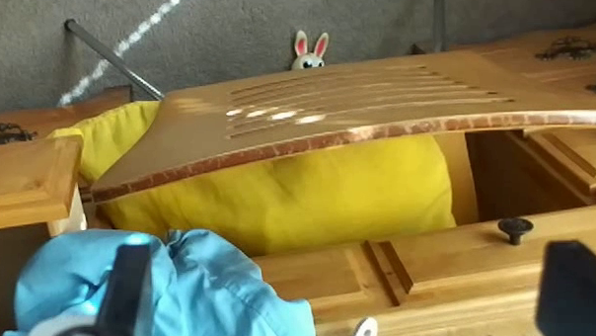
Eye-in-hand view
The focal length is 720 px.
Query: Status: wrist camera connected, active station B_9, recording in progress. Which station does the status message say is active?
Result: Station B_9
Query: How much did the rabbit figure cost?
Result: The photo can't show that.
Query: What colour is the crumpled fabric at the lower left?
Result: The crumpled fabric is light blue.
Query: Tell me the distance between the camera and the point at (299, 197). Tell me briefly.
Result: The point at (299, 197) sits about 78.5 centimetres away.
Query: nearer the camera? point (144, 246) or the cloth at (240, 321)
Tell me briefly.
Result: The closer one is point (144, 246).
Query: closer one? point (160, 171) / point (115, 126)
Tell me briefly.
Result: Point (160, 171), by the look of it.
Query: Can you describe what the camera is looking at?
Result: The view shows wooden furniture with a curved, slotted wooden panel lying across it and soft fabric items around it. A toy-like rabbit head with upright ears peeks out from behind the panel, against a grey surface. Dark parts, probably the gripper's, show at the lower edges.
